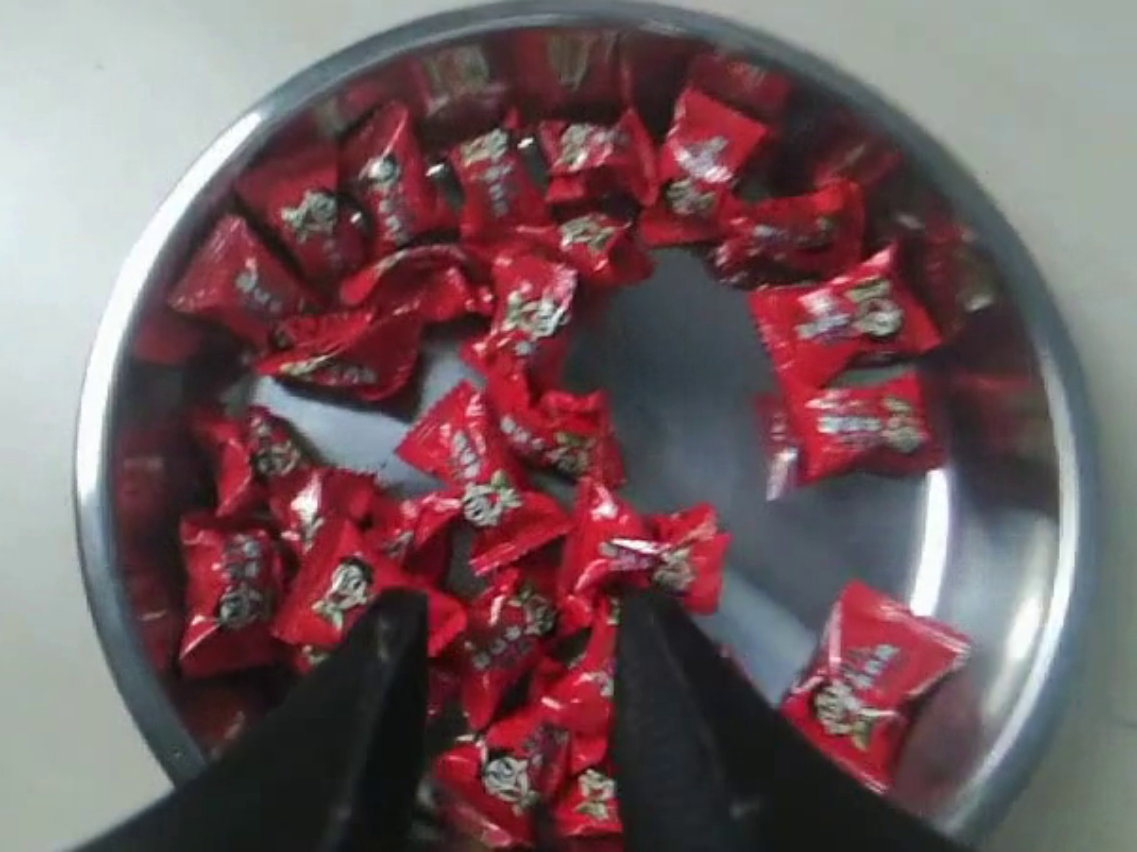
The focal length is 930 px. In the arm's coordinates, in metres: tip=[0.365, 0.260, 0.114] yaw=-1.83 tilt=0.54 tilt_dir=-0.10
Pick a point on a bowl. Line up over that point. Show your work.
Bowl: pixel (983, 541)
Going straight down, the gripper lands at: (562, 616)
Gap right in the picture ≈ 0.102 m
Gap up in the picture ≈ 0.019 m
Picture right, in the arm's axes = (cos(yaw), sin(yaw)) = (cos(-1.83), sin(-1.83)) = (-0.256, -0.967)
Picture up, in the arm's axes = (-sin(yaw), cos(yaw)) = (0.967, -0.256)
Move = gap right × picture right + gap up × picture up = 0.102 × (-0.256, -0.967) + 0.019 × (0.967, -0.256) = (-0.008, -0.103) m
Target = tip + move = (0.365, 0.260) + (-0.008, -0.103) = (0.357, 0.157) m
Distance to move = √((-0.008)² + (-0.103)²) = 0.103 m
Lined up to begin with (within 0.02 m)? 0.103 ≥ 0.02, so no
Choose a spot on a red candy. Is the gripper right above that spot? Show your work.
Red candy: pixel (882, 654)
Going straight down, the gripper lands at: (562, 616)
Gap right in the picture ≈ 0.075 m
Gap up in the picture ≈ -0.008 m
Picture right, in the arm's axes = (cos(yaw), sin(yaw)) = (cos(-1.83), sin(-1.83)) = (-0.256, -0.967)
Picture up, in the arm's axes = (-sin(yaw), cos(yaw)) = (0.967, -0.256)
Move = gap right × picture right + gap up × picture up = 0.075 × (-0.256, -0.967) + (-0.008) × (0.967, -0.256) = (-0.027, -0.070) m
Target = tip + move = (0.365, 0.260) + (-0.027, -0.070) = (0.338, 0.190) m
Distance to move = √((-0.027)² + (-0.070)²) = 0.075 m
Lined up (within 0.02 m)? 0.075 ≥ 0.02, so no
